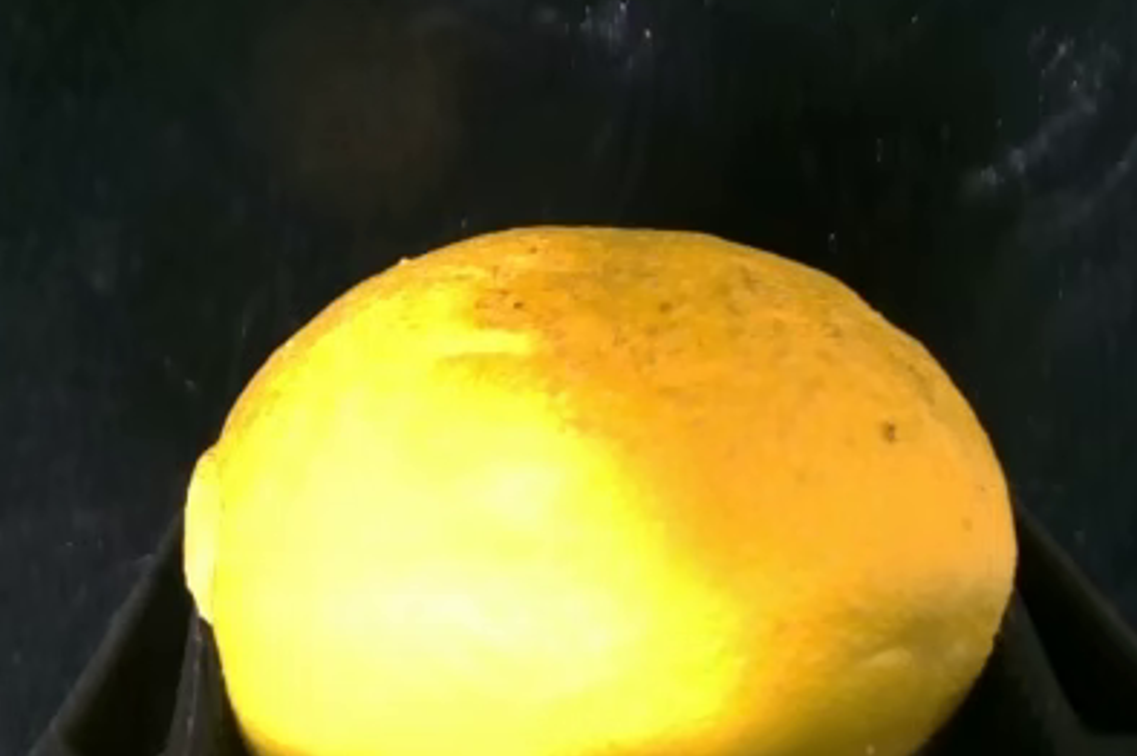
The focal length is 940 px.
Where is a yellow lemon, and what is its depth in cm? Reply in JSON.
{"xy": [598, 520], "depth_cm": 6.4}
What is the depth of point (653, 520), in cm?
6.5
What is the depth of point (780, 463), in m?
0.068
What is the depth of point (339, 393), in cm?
7.3
